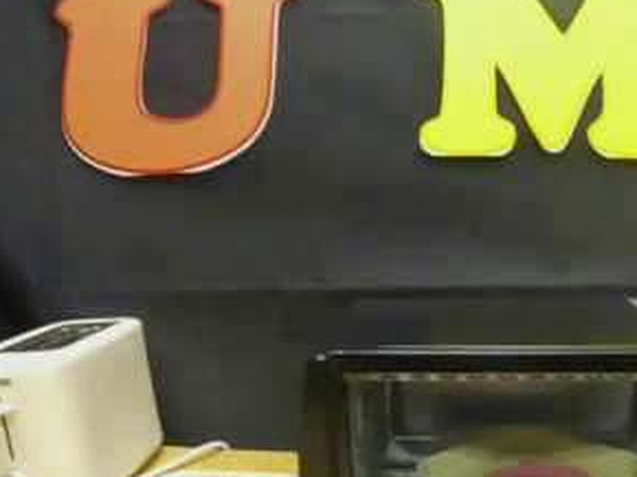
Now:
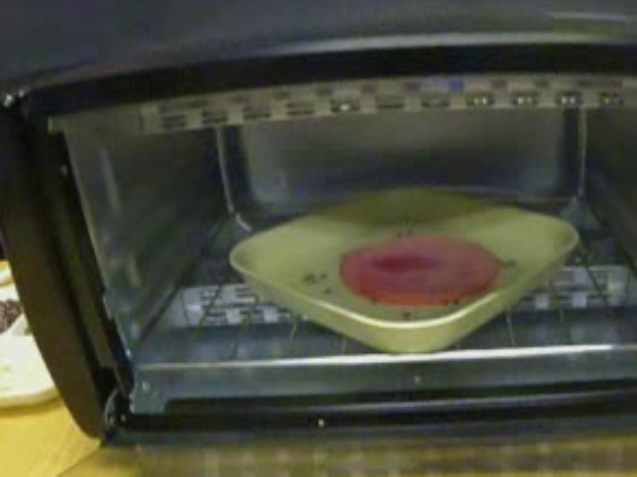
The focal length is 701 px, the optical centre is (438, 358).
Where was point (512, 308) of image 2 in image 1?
out of view
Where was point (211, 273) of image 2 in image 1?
out of view
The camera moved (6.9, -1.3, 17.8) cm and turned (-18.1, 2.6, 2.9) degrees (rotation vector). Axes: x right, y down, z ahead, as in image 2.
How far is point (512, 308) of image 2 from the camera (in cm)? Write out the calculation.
In image 1: out of view, so can't triangulate
Depth by eye ~ 34.5 cm
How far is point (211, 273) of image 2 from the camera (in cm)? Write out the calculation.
In image 1: out of view, so can't triangulate
Depth by eye ~ 39.2 cm
